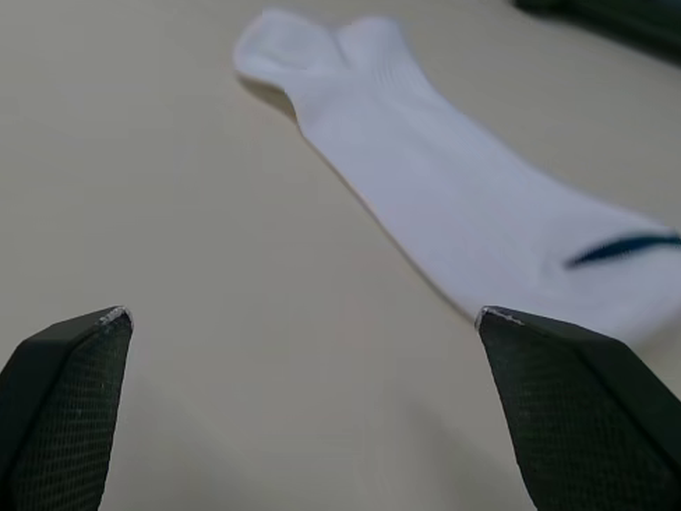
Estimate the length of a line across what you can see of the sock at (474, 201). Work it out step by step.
True span ~ 21.0 cm
Edge pixels: (246, 31), (653, 334)
Span in the image = sqrt((653 - 246)**2 + (334 - 31)**2) = 507 px
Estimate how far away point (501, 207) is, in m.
0.21
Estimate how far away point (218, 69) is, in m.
0.27
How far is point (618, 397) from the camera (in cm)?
6.5
